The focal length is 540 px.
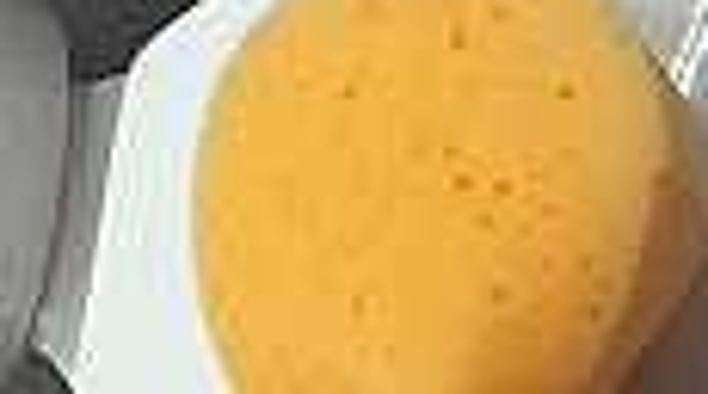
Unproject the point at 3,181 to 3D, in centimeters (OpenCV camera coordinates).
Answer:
(-23.3, -1.0, 35.6)

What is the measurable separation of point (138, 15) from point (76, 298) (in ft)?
0.99

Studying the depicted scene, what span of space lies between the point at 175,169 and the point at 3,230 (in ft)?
0.56

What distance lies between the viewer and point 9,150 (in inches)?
14.00

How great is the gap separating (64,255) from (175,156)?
0.589 feet

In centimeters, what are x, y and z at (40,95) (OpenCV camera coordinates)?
(-21.5, -7.0, 36.7)

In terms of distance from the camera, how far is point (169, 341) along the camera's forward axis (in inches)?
11.13

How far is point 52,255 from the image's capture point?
397mm

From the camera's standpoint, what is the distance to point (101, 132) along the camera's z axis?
1.249 feet

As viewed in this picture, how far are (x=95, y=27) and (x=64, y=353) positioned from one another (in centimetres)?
31.1

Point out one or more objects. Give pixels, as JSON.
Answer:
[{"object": "sponge", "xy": [434, 193]}]

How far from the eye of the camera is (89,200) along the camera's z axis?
0.38 metres

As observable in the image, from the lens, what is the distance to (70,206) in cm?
38.9

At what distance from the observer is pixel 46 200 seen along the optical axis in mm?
375

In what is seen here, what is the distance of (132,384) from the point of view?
291 mm
